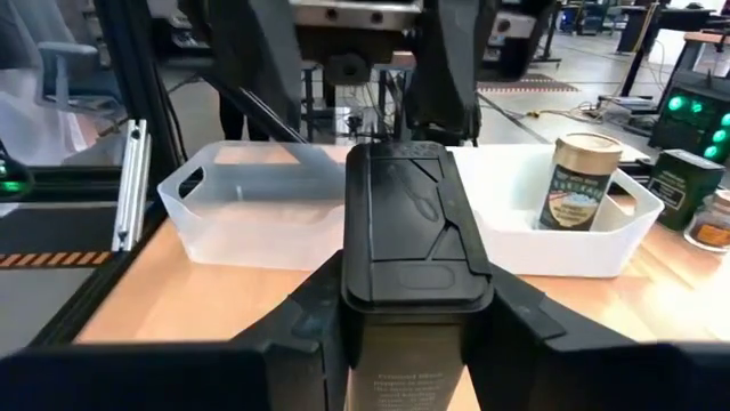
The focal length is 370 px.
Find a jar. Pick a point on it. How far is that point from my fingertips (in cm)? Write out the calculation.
Where the fingertips would meet: at (400, 268), depth ≈ 10.9 cm
Jar: at (708, 228), depth ≈ 40.6 cm
Ahead = object depth − fingertip depth = 40.6 − 10.9 = 29.7 cm
Right of the fingertips ≈ 36.8 cm
Down from the fingertips ≈ 0.8 cm
Distance = √(ahead² + right² + down²) = √(29.7² + 36.8² + 0.8²) = 47.3 cm
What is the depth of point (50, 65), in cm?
208.7
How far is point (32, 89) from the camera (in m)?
2.177
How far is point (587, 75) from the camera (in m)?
4.426
